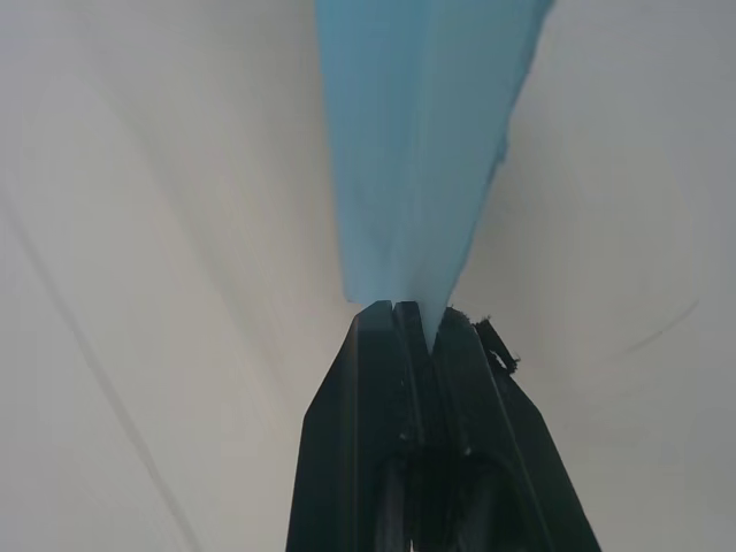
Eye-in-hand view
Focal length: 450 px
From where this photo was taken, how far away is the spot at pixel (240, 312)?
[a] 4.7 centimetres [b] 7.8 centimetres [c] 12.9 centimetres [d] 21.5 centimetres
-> d
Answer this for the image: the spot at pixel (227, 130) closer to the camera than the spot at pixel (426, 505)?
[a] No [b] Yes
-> a
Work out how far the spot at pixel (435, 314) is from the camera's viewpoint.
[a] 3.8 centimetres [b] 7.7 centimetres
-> b
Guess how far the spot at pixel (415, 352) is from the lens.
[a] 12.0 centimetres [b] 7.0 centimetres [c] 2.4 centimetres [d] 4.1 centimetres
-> b
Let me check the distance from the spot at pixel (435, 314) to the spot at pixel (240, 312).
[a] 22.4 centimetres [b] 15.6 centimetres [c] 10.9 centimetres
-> b
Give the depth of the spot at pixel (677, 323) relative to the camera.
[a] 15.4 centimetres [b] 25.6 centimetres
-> a
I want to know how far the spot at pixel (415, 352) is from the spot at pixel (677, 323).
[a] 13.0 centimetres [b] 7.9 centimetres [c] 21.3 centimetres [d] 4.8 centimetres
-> a
